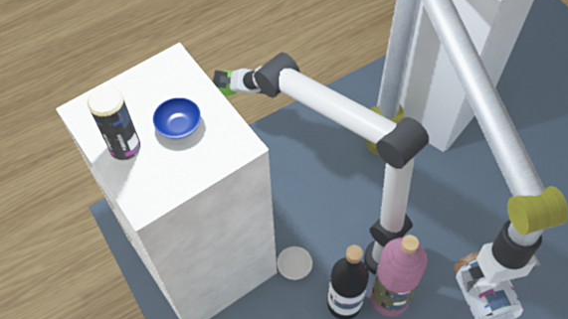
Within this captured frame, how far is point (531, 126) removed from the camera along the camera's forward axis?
1.699 m

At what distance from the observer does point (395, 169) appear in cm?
113.3

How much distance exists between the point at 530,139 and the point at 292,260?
69.9 cm

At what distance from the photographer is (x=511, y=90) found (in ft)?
5.771

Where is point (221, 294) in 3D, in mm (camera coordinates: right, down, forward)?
(-135, 291, 1385)

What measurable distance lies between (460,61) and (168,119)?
492mm

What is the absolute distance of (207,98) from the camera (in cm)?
108.6

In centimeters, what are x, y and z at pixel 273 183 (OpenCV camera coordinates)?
(-2.8, 6.0, 162.6)

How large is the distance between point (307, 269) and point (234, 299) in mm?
182

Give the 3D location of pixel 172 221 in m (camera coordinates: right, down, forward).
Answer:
(-0.175, 0.097, 1.011)

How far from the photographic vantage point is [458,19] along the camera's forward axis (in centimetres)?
109.9

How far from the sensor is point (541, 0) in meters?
1.925

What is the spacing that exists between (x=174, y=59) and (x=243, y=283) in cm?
54.4

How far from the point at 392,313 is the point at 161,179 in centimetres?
67.9

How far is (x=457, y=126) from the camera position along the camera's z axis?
5.208ft

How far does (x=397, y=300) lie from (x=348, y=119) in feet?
1.457

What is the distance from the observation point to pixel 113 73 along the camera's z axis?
9.252 feet

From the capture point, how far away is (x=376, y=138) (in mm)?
1107
